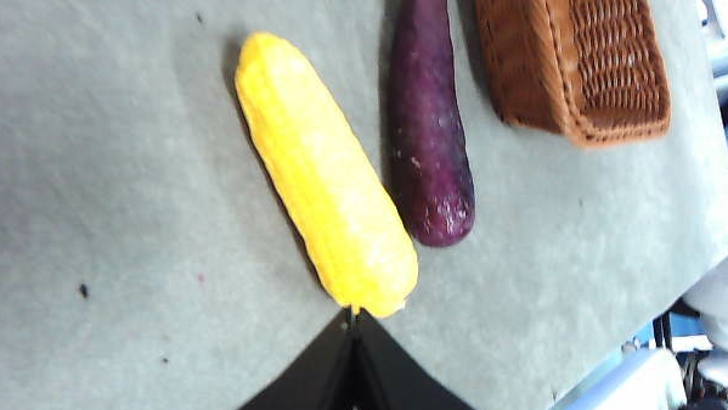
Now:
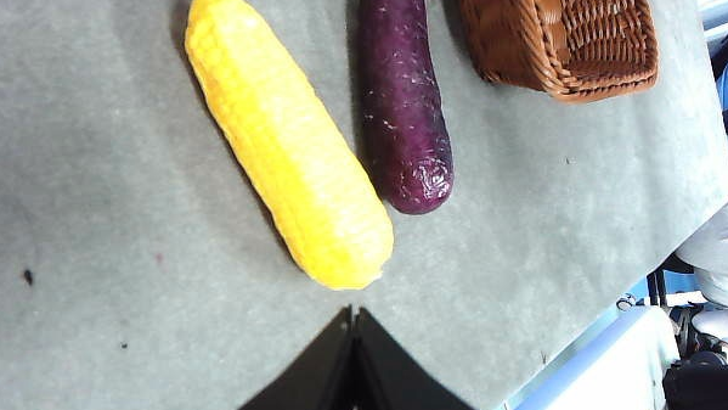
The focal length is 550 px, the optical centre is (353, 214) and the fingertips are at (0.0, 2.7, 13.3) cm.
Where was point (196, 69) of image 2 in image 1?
[244, 105]
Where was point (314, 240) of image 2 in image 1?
[344, 268]
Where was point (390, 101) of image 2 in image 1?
[418, 140]
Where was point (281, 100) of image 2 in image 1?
[321, 137]
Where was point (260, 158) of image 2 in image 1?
[299, 189]
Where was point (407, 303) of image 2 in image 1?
[426, 333]
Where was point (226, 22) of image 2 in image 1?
[276, 64]
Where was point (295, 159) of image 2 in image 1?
[332, 192]
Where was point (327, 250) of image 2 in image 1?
[357, 278]
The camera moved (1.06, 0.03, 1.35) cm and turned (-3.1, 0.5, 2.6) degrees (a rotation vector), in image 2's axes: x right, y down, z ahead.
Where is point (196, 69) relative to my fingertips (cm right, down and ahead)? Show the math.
Same point in image 1: (244, 105)
Lens distortion: small
Without the rotation = (244, 105) rotated by (3.1, -0.5, -2.6) degrees = (232, 79)
Disparity in x = 232 − 196 = 36 px
Pixels from centre = 232 − 353 = -121 px
Depth = (focal length × move right − pixels from centre × move ahead) ÷ disparity = (550 × 1.06 − (-121) × 1.35) ÷ 36 = (583 − (-163.35)) ÷ 36 = 746.35 ÷ 36 = 20.7 cm
Right of the camera = (x − centre x) × depth ÷ focal length = (196 − 353) × 20.7 ÷ 550 = -5.9 cm
Down from the camera = (y − centre y) × depth ÷ focal length = (69 − 214) × 20.7 ÷ 550 = -5.5 cm
Offset = (right, down, depth) − fingertips = (-5.9, -5.5, 20.7) − (0.0, 2.7, 13.3) = (-5.9, -8.2, 7.4) cm
Between the fingers? no
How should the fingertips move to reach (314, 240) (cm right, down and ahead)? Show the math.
Same point in image 1: (344, 268)
Lens distortion: small
Without the rotation = (344, 268) rotated by (3.1, -0.5, -2.6) degrees = (341, 239)
Disparity in x = 341 − 314 = 27 px
Pixels from centre = 341 − 353 = -12 px
Depth = (focal length × move right − pixels from centre × move ahead) ÷ disparity = (550 × 1.06 − (-12) × 1.35) ÷ 27 = (583 − (-16.2)) ÷ 27 = 599.2 ÷ 27 = 22.2 cm
Right of the camera = (x − centre x) × depth ÷ focal length = (314 − 353) × 22.2 ÷ 550 = -1.6 cm
Down from the camera = (y − centre y) × depth ÷ focal length = (240 − 214) × 22.2 ÷ 550 = 1.0 cm
Offset = (right, down, depth) − fingertips = (-1.6, 1.0, 22.2) − (0.0, 2.7, 13.3) = (-1.6, -1.7, 8.9) cm
Between the fingers? no
